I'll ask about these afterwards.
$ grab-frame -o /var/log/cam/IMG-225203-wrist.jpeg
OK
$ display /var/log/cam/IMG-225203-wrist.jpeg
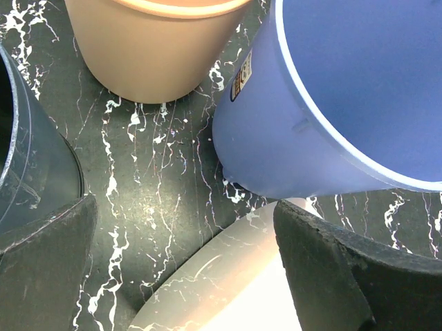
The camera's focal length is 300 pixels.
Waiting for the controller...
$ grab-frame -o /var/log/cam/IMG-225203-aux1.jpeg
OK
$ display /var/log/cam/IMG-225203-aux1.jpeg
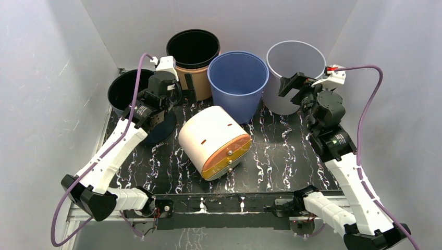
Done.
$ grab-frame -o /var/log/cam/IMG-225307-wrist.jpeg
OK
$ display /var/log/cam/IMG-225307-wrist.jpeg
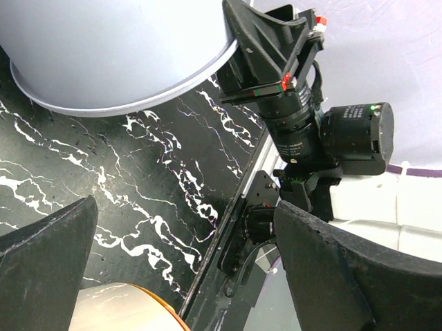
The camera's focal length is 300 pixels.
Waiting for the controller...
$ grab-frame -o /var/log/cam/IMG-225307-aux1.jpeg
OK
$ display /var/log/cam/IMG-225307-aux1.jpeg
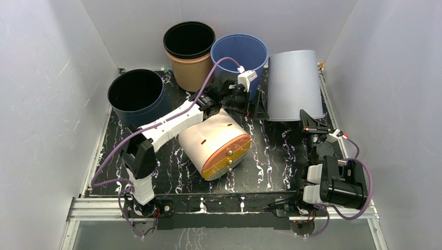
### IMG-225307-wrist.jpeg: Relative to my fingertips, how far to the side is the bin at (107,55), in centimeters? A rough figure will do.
5 centimeters to the left

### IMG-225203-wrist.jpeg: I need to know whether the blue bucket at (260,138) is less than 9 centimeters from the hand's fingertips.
no

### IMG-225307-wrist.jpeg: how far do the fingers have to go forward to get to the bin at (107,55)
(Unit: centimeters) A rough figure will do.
11 centimeters

